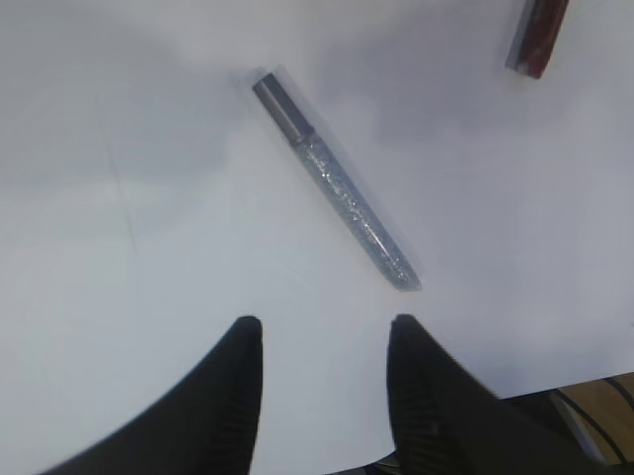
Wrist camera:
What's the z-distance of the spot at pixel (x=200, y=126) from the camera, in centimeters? 22.5 centimeters
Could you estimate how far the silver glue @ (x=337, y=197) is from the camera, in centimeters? 23.4 centimeters
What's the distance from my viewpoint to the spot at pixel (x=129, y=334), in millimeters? 242 millimeters
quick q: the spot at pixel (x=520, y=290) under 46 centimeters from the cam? yes
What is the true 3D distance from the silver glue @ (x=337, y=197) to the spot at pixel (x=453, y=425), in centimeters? 16.6 centimeters
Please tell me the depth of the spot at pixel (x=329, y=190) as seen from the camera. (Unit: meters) 0.233 meters
